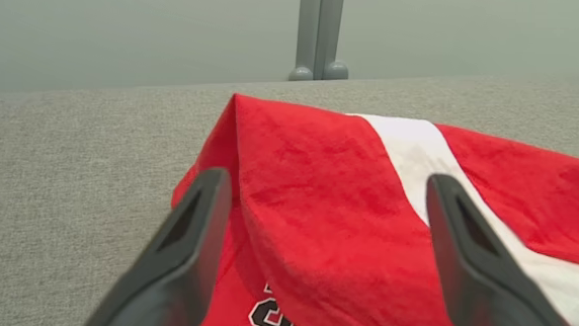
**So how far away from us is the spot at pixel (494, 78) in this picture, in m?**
0.457 metres

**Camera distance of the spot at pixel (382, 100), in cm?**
39.4 centimetres

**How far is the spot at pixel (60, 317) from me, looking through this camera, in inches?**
8.3 inches

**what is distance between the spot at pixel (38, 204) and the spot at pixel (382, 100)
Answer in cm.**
25.5 centimetres

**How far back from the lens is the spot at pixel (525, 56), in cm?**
80.8 centimetres

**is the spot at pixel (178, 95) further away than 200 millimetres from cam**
Yes

